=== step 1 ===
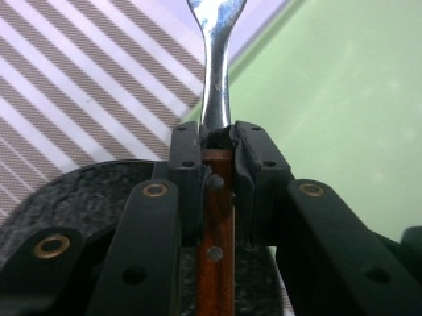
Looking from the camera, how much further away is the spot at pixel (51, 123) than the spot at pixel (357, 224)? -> 15 centimeters
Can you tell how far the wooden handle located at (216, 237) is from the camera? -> 10 centimeters
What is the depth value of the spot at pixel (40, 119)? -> 21 centimeters
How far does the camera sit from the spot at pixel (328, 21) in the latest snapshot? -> 25 centimeters
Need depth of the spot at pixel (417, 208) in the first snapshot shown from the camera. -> 24 centimeters
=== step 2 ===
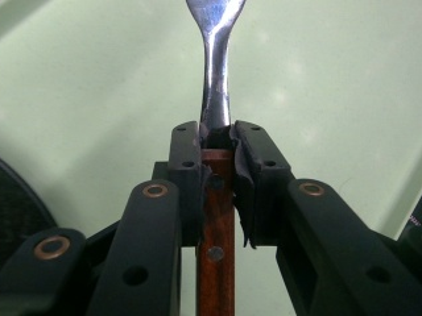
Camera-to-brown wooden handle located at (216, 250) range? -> 10 centimeters
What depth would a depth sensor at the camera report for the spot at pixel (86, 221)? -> 15 centimeters
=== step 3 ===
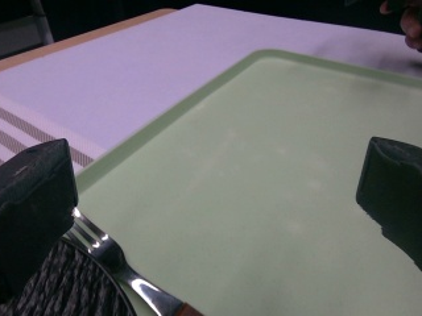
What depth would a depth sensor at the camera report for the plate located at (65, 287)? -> 14 centimeters
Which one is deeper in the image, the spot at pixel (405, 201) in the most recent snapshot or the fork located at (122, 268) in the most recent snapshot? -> the fork located at (122, 268) in the most recent snapshot
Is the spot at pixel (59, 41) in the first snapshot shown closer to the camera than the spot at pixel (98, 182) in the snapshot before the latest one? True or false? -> false
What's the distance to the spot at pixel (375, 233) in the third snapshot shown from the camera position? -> 19 centimeters
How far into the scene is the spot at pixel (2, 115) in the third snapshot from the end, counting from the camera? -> 21 centimeters
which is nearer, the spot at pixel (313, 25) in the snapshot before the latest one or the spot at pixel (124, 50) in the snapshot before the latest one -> the spot at pixel (124, 50) in the snapshot before the latest one
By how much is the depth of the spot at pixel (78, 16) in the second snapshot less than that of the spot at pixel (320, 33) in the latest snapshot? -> 36 centimeters
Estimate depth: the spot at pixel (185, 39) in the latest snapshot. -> 48 centimeters
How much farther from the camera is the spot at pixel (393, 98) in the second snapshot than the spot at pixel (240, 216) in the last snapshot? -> 4 centimeters
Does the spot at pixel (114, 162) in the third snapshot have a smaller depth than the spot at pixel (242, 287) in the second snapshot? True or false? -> false
